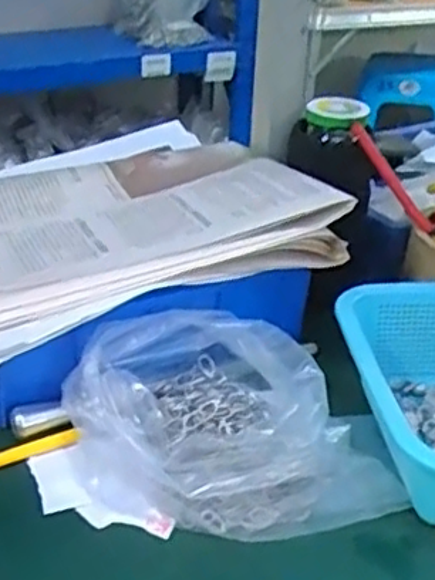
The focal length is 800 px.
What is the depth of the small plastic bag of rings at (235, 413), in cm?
50.3
